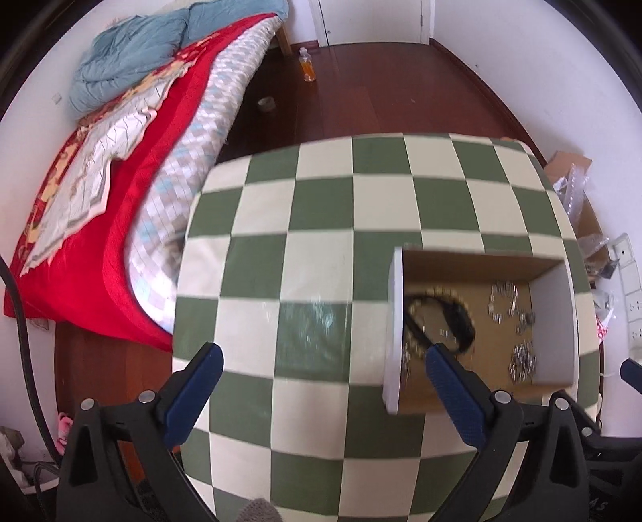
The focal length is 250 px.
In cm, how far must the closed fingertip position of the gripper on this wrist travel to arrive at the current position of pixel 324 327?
10.4

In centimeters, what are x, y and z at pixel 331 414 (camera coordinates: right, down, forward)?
(0.8, 13.3, 20.3)

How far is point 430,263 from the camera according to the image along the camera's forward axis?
18.9 cm

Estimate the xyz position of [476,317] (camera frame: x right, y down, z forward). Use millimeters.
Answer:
(153, 45, 208)

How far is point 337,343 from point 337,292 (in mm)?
50

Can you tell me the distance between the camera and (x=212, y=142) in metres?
0.408

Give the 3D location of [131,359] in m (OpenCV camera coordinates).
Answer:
(-0.763, 0.349, 0.717)

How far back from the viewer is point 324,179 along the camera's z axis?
292 mm

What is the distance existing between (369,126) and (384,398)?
1028 mm

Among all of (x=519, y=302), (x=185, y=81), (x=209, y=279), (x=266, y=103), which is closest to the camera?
(x=519, y=302)

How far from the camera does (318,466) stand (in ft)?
0.608

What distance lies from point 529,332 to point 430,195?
197mm

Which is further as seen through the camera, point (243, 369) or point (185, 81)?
point (185, 81)

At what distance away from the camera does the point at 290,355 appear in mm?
228

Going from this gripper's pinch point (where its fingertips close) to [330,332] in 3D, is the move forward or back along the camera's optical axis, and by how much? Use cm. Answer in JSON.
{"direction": "forward", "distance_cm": 10.0}

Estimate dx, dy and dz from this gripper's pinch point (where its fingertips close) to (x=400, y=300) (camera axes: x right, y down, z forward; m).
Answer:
(0.053, -0.015, 0.031)

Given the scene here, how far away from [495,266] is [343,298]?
14.9cm

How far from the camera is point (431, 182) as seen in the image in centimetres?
26.8

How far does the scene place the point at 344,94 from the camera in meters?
1.023

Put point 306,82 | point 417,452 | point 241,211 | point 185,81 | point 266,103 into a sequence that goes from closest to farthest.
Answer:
1. point 417,452
2. point 241,211
3. point 185,81
4. point 266,103
5. point 306,82

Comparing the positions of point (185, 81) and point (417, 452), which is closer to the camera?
point (417, 452)

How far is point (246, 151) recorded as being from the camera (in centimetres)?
96.7

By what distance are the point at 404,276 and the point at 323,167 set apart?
0.178 m

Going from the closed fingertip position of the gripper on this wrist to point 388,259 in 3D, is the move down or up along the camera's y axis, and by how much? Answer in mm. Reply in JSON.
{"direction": "up", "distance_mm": 48}

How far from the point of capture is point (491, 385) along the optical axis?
0.182 metres

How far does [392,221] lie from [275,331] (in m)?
0.170
